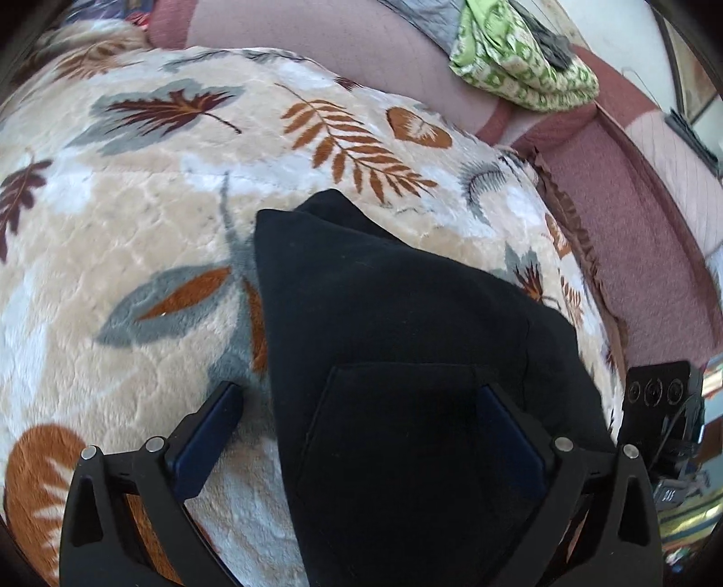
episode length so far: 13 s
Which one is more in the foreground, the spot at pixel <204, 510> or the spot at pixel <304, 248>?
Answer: the spot at pixel <204, 510>
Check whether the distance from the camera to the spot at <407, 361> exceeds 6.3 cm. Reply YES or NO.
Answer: YES
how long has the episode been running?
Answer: 13 s
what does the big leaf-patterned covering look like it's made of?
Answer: It looks like soft, quilted fabric.
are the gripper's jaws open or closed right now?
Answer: The jaws are open, with a wide gap between them.
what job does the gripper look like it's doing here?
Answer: It seems to be handling or folding a dark garment laid out on a bed.
